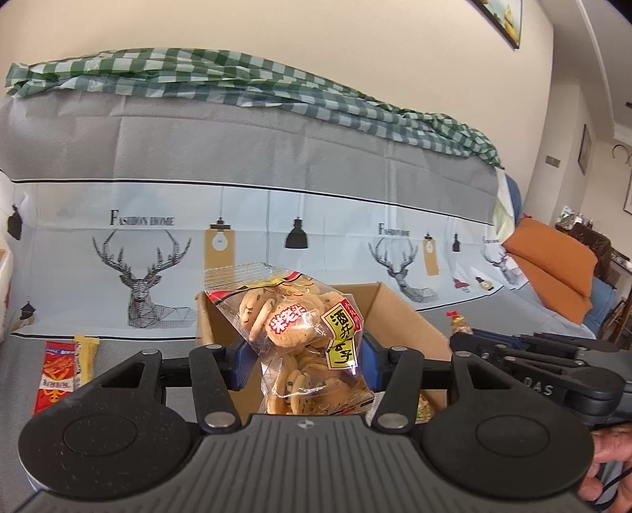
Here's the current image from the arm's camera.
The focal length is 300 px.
straight-line distance the open cardboard box located at (399, 315) to the spot at (298, 184) ... 36.0 centimetres
the open cardboard box located at (399, 315) z distance from camera ... 42.6 centimetres
depth at the spot at (277, 419) ... 6.2 centimetres
the spot at (410, 188) vs the spot at (288, 330) closest ... the spot at (288, 330)
range delta the spot at (400, 49) minus the spot at (62, 298) ... 39.1 centimetres
the spot at (277, 86) depth from viewpoint ... 54.4 centimetres
the spot at (298, 184) distance from viewpoint ... 62.6 centimetres
